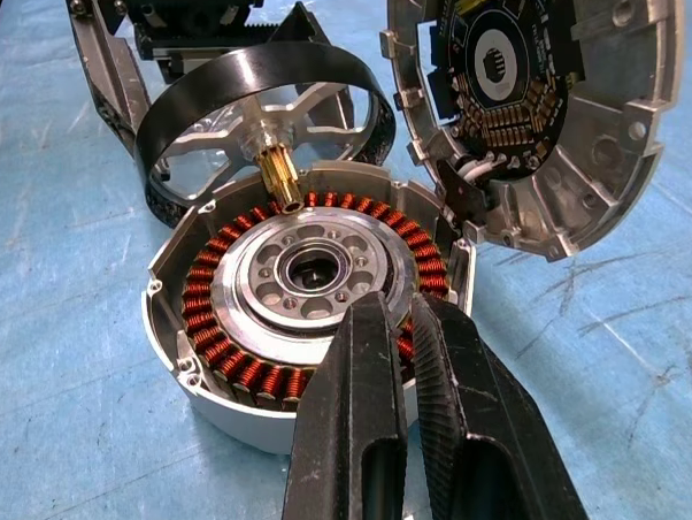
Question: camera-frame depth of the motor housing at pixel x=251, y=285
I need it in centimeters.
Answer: Approximately 12.9cm.

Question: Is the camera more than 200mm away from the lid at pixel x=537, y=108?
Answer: nope

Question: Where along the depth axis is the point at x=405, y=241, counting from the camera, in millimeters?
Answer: I'd say 143mm.

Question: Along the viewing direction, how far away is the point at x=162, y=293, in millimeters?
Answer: The point at x=162, y=293 sits about 129mm away.

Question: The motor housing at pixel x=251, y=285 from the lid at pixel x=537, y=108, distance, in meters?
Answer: Roughly 0.085m in a straight line.

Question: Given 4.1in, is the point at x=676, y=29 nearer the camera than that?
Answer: yep

